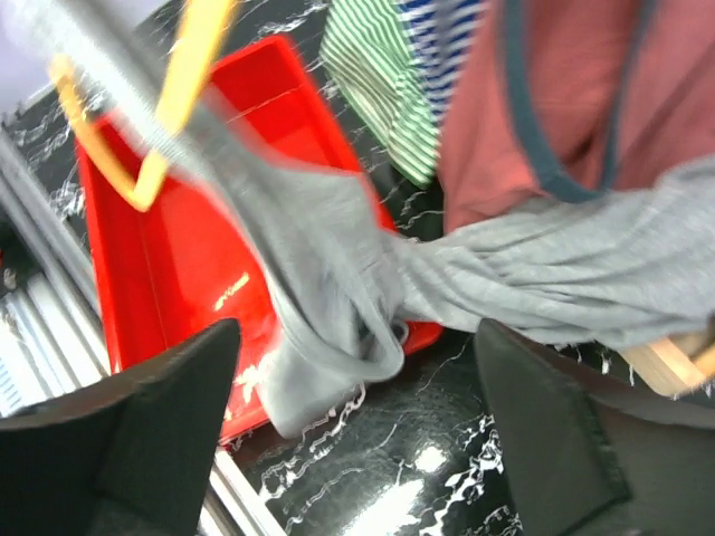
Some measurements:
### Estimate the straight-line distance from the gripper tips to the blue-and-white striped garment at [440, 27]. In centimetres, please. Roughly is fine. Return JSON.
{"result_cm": 21}

